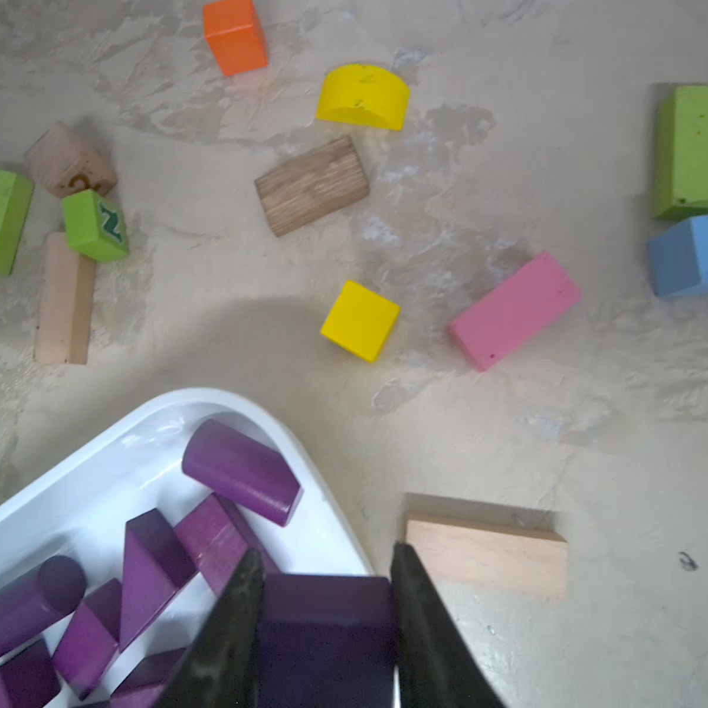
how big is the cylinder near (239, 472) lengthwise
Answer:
6.2 centimeters
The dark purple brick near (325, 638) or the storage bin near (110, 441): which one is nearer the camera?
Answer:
the dark purple brick
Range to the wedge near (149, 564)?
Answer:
20.3 centimeters
